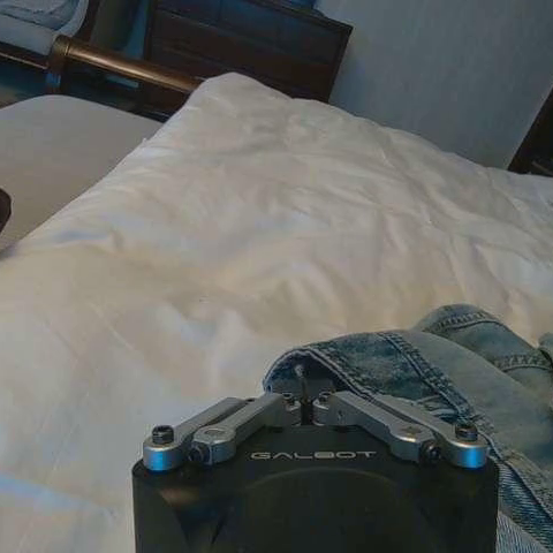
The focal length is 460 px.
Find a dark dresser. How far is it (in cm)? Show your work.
Position in the image: (279, 43)
Edges: (148, 20), (342, 59)
Size in pixels = √((342 − 148)² + (59 − 20)²) = 198 px
Physical size ≈ 113.1 cm
Distance = focal length × physical size / size in pixels = 460 × 113.1 / 198 = 262.8 cm
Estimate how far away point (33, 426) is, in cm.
20.9
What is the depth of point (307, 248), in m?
0.501
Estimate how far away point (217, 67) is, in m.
2.683
